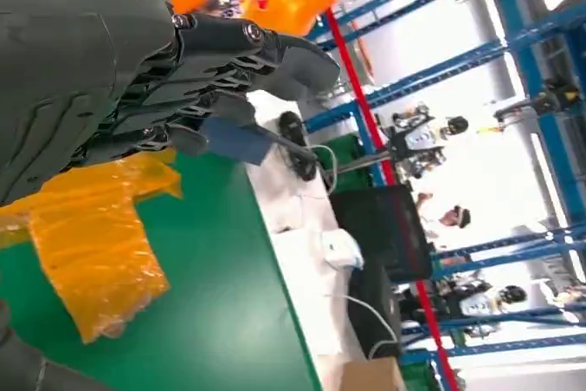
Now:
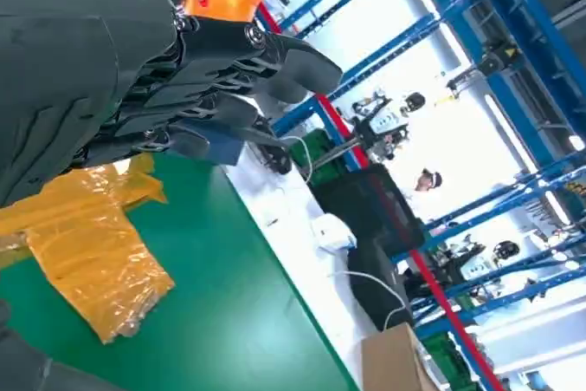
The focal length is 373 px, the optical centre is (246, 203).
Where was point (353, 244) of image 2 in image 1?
[359, 265]
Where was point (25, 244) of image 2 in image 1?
[26, 227]
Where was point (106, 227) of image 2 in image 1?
[111, 218]
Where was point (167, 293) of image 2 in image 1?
[161, 295]
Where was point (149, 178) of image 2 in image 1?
[168, 169]
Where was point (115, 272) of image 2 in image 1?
[111, 268]
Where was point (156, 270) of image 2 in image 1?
[153, 270]
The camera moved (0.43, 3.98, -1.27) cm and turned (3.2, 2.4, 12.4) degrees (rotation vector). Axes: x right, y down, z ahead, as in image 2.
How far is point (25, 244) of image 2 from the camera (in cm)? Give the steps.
Match in image 1: (26, 227)
Lens distortion: small
Without the rotation = (26, 227) rotated by (-3.2, -2.4, -12.4) degrees = (15, 299)
Parallax in y = 299 - 244 = 55 px
Pixels from centre = 299 - 203 = 96 px
Depth = (focal length * move down - pixels from centre * move ahead) / parallax = (373 * 3.98 - 96 * (-1.27)) / 55 = (1484.54 - (-121.92)) / 55 = 1606.46 / 55 = 29.2 cm
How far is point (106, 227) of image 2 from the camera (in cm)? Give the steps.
Match in image 1: (111, 218)
Lens distortion: small
Without the rotation = (111, 218) rotated by (-3.2, -2.4, -12.4) degrees = (101, 270)
Parallax in y = 270 - 227 = 43 px
Pixels from centre = 270 - 203 = 67 px
Depth = (focal length * move down - pixels from centre * move ahead) / parallax = (373 * 3.98 - 67 * (-1.27)) / 43 = (1484.54 - (-85.09)) / 43 = 1569.63 / 43 = 36.5 cm
